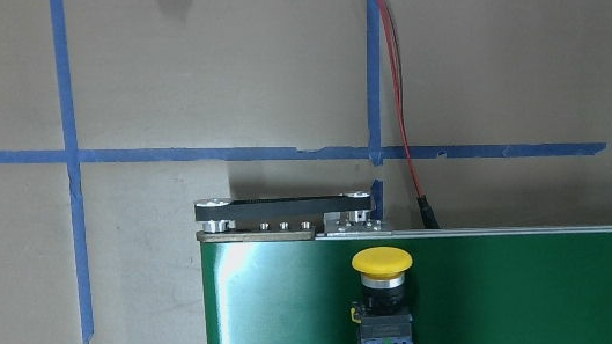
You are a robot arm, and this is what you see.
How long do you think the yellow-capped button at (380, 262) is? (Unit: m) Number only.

0.040

